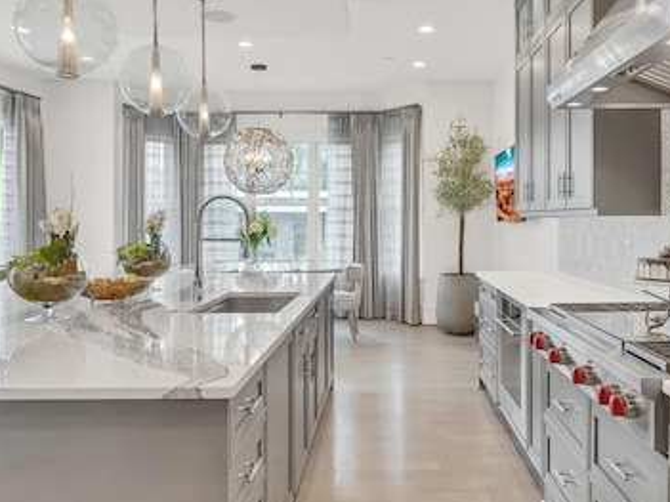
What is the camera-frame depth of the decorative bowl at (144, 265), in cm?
314.1
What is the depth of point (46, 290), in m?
2.195
